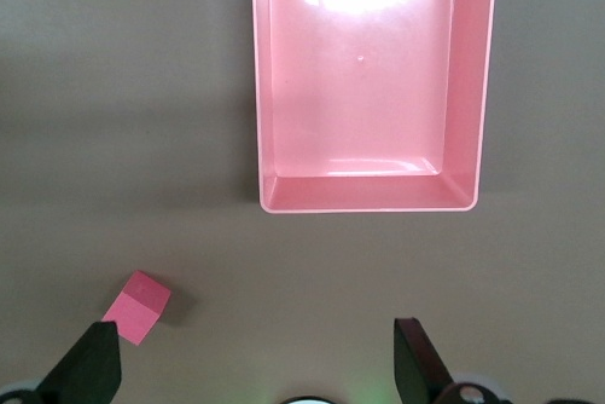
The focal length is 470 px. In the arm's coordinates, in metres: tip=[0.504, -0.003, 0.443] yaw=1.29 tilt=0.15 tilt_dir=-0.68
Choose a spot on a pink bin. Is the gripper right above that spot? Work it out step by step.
Pink bin: pixel (483, 46)
Where the gripper would land: (295, 114)
Offset right in the image ≈ 0.198 m
Offset up in the image ≈ 0.084 m
Image right, in the arm's axes = (cos(yaw), sin(yaw)) = (cos(1.29), sin(1.29)) = (0.277, 0.961)
Image up, in the arm's axes = (-sin(yaw), cos(yaw)) = (-0.961, 0.277)
Move = offset right · image right + offset up · image up = 0.198 · (0.277, 0.961) + 0.084 · (-0.961, 0.277) = (-0.026, 0.214) m
Target = tip + move = (0.504, -0.003) + (-0.026, 0.214) = (0.478, 0.211) m
Distance to move = √((-0.026)² + 0.214²) = 0.216 m
Lined up (within 0.02 m)? 0.216 ≥ 0.02, so no
